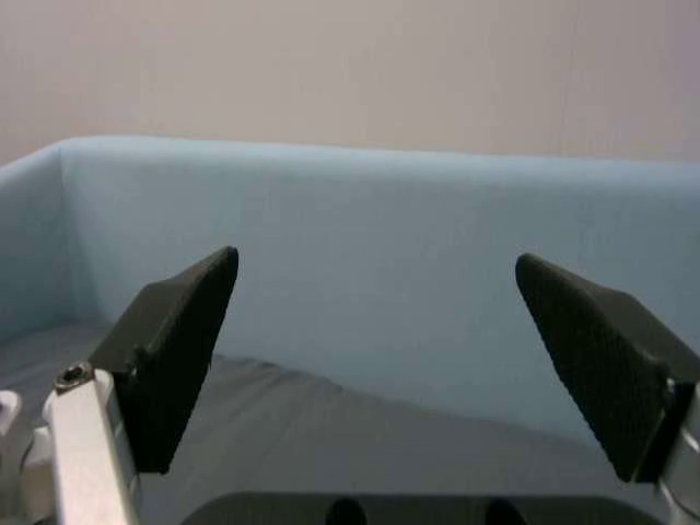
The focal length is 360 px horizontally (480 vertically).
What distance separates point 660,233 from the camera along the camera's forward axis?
0.55 metres

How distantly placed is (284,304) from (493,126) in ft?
1.63

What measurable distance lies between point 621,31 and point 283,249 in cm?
67.5

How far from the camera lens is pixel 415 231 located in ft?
2.17

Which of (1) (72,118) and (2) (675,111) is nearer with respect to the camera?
(2) (675,111)

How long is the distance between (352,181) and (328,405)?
1.075ft

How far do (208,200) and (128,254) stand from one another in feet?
0.92

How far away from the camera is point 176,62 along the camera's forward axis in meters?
0.84

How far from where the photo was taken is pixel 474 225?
24.77 inches

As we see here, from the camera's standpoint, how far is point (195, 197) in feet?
2.66

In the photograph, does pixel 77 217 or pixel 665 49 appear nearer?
pixel 665 49

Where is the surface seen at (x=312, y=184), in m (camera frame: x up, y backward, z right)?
(0.121, -0.720, -0.070)

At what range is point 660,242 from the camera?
1.820 ft

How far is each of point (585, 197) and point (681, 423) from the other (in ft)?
1.98

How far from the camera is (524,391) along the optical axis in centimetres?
65.1

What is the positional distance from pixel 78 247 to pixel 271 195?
23.80 inches

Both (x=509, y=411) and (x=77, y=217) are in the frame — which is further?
(x=77, y=217)

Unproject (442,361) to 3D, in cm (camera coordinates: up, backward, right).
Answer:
(-14.1, -68.8, 18.5)

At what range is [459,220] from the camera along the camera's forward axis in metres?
0.64

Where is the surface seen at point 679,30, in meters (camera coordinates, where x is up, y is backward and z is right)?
(0.282, -0.569, 0.534)

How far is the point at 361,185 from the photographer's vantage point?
68.4 cm
